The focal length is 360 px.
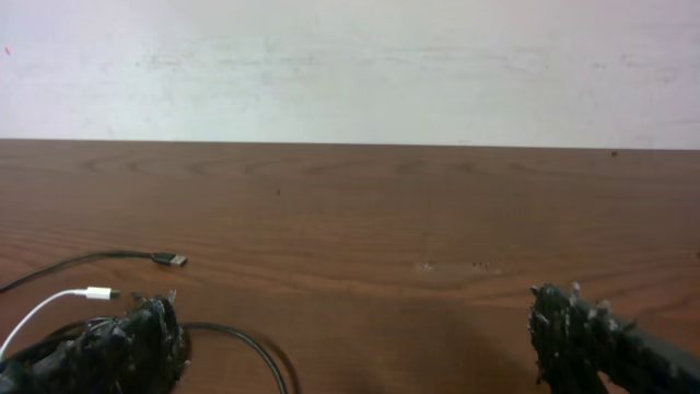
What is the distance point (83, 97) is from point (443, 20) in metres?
0.64

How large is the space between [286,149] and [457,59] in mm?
310

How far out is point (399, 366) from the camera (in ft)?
0.86

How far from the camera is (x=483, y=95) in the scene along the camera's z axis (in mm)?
547

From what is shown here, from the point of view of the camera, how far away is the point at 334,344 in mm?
280

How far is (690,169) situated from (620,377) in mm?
615

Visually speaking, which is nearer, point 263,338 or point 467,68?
point 263,338

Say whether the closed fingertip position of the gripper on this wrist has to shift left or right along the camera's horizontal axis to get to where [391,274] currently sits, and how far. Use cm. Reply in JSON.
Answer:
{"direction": "right", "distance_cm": 4.3}

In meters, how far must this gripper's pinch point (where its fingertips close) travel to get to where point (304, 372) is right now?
0.19

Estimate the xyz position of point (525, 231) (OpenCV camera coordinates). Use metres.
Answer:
(0.198, 0.040, 0.392)

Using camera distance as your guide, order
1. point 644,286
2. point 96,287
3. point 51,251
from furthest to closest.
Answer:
point 51,251
point 96,287
point 644,286

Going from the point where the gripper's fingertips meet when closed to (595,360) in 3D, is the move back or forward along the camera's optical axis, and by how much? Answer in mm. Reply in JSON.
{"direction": "back", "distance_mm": 25}

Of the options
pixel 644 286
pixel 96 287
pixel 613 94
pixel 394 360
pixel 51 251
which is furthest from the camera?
pixel 613 94

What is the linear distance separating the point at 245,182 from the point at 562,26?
497 millimetres

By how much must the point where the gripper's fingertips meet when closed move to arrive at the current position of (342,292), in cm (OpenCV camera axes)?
(-0.3, 5.5, 23.2)

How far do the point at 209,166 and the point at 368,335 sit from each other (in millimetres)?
399

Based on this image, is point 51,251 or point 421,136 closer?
point 51,251

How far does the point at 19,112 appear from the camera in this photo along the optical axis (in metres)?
0.68

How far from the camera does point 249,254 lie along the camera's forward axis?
0.38 metres

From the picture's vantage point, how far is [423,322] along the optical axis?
294 millimetres

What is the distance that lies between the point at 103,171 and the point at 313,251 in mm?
418

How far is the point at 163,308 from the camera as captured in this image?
3.51 inches

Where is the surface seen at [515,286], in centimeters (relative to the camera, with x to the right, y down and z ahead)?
(15.5, 8.3, 32.5)

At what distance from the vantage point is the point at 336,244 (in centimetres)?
38.7

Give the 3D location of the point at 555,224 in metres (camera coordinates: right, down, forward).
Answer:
(0.236, 0.033, 0.399)

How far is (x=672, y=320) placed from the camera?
28.5 cm

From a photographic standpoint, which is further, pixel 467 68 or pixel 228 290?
pixel 467 68
